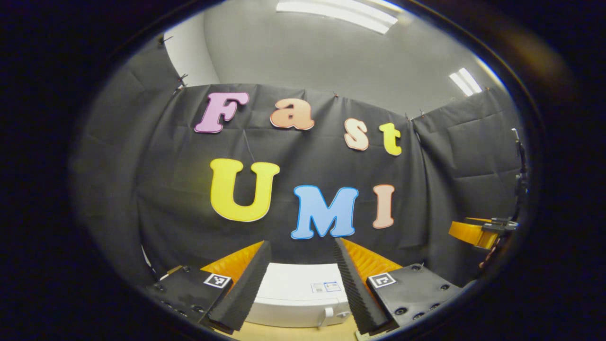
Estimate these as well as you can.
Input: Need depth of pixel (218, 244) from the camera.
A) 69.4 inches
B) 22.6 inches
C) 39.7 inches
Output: B
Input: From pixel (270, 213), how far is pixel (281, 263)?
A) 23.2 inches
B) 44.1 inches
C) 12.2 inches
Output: C
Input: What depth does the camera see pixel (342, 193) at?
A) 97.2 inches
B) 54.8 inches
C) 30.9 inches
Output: C
